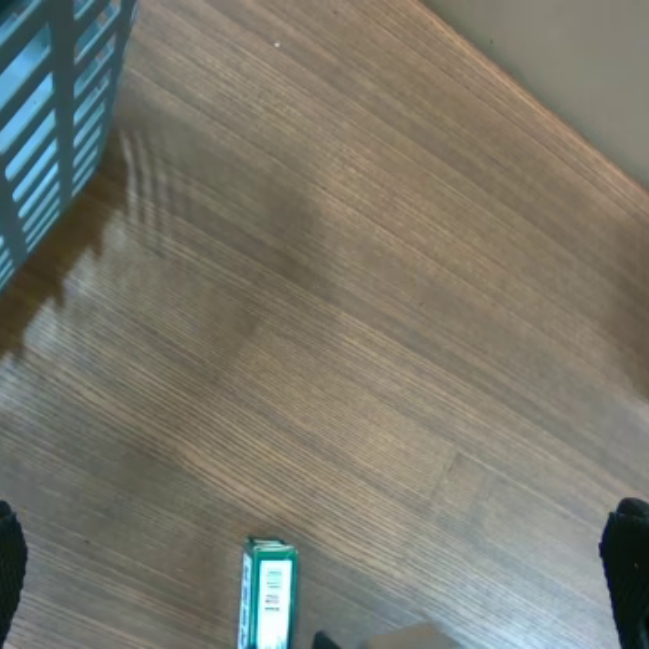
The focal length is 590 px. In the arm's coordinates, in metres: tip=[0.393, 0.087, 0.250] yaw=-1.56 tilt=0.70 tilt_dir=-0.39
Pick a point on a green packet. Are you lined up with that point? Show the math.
Green packet: pixel (269, 594)
Going straight down, the gripper lands at: (174, 457)
Error right in the picture ≈ 0.052 m
Error up in the picture ≈ -0.073 m
Picture right, in the arm's axes = (cos(yaw), sin(yaw)) = (cos(-1.56), sin(-1.56)) = (0.011, -1.000)
Picture up, in the arm's axes = (-sin(yaw), cos(yaw)) = (1.000, 0.011)
Move = error right × picture right + error up × picture up = 0.052 × (0.011, -1.000) + (-0.073) × (1.000, 0.011) = (-0.072, -0.053) m
Target = tip + move = (0.393, 0.087) + (-0.072, -0.053) = (0.321, 0.034) m
Length of the move = √((-0.072)² + (-0.053)²) = 0.089 m
Lined up (within 0.02 m)? 0.089 ≥ 0.02, so no
